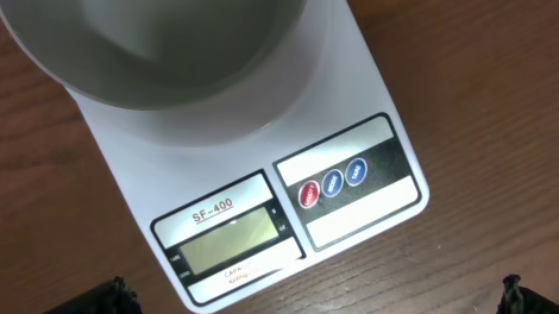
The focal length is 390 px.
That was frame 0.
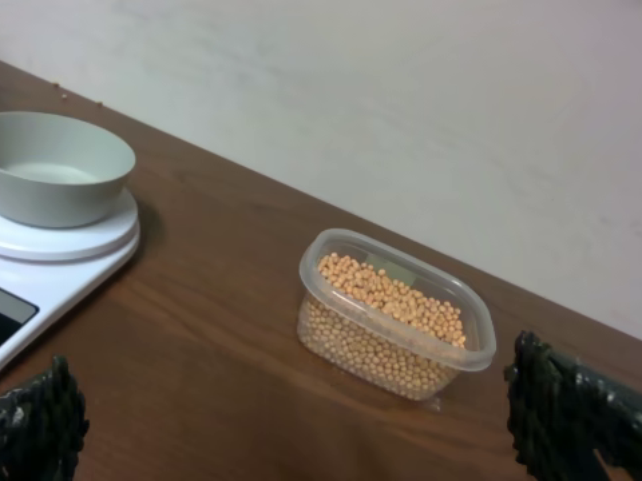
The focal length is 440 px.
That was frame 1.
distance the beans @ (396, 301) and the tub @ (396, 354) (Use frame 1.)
~5.5 cm
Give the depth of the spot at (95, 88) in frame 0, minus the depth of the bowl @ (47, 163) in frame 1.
-20.0 cm
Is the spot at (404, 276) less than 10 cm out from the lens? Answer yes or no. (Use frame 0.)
no
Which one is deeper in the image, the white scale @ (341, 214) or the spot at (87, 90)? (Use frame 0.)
the white scale @ (341, 214)
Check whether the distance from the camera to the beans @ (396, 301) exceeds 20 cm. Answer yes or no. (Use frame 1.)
yes
